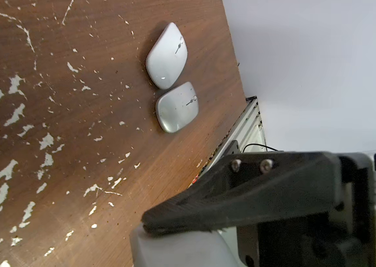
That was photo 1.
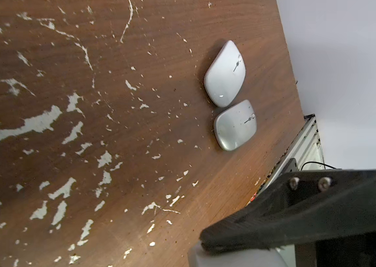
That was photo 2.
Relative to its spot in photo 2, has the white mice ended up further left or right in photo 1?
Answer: Left
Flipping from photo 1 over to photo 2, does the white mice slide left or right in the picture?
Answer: Right
